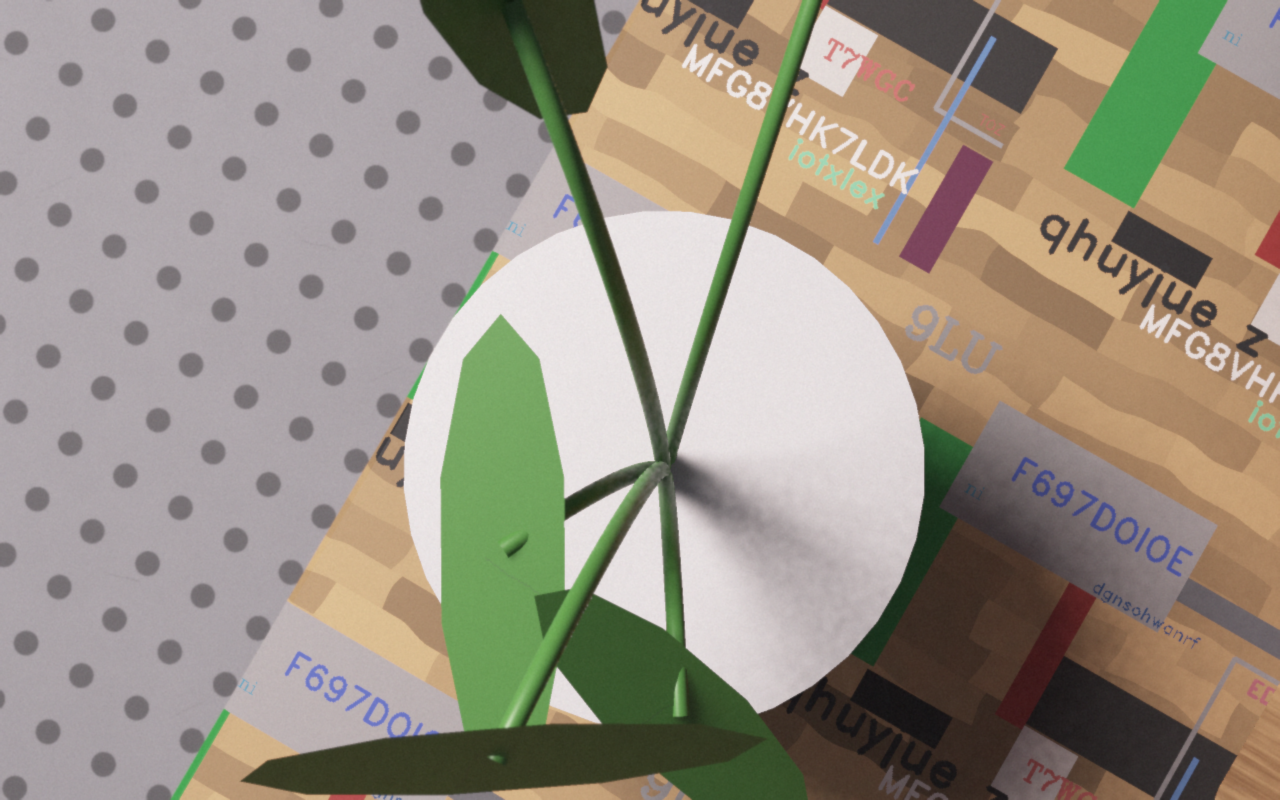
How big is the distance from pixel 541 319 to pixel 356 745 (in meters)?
0.23

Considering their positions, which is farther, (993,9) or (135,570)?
(135,570)

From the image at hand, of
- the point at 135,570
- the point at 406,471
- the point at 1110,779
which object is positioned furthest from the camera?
the point at 135,570

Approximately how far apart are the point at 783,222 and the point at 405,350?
623 mm

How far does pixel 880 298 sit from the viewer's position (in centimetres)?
77.2

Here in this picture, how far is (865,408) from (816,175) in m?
0.14

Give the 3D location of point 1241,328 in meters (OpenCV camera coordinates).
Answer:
(0.176, -0.021, 0.771)

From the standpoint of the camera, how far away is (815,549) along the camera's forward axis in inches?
25.61

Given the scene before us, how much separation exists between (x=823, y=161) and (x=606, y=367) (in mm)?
150

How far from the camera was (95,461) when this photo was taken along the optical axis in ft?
4.50

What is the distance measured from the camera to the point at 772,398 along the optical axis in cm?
65.4

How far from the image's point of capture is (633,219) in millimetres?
657

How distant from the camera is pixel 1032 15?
2.554 ft

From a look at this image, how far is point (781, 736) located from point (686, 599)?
0.13m

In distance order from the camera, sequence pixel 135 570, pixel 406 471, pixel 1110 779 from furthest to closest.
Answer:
pixel 135 570, pixel 1110 779, pixel 406 471

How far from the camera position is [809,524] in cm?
65.1

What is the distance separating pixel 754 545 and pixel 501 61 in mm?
226

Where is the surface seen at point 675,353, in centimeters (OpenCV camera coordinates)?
(0.9, -1.2, 65.4)

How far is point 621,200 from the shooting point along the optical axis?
77.5cm

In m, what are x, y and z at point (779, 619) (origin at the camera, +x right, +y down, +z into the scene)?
(0.034, 0.054, 0.649)

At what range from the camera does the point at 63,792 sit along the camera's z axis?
4.452ft

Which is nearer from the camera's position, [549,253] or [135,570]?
[549,253]
